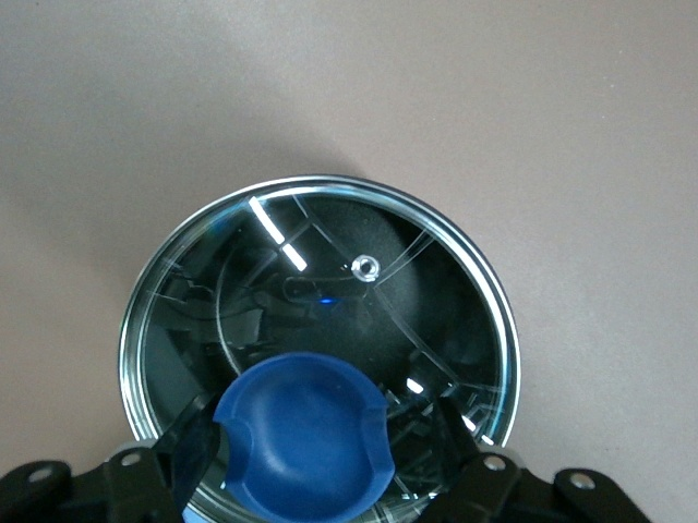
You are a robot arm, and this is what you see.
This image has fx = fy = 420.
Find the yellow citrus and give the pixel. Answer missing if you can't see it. missing
